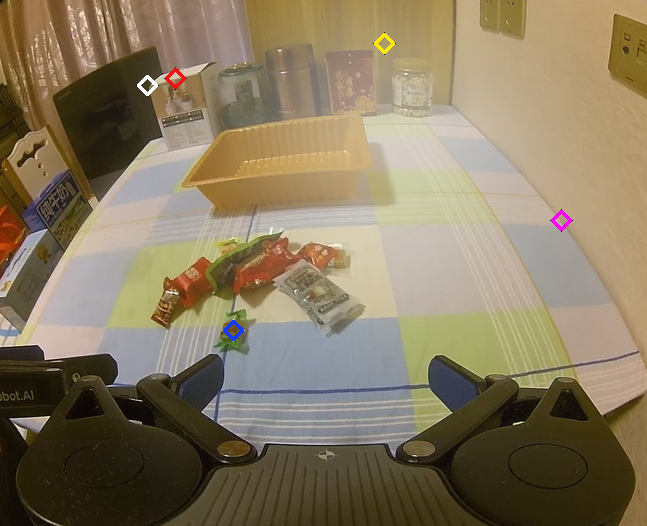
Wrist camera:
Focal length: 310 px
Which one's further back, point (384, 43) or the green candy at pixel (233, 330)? point (384, 43)
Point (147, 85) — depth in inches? 32.1
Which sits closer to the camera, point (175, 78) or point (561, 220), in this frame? point (561, 220)
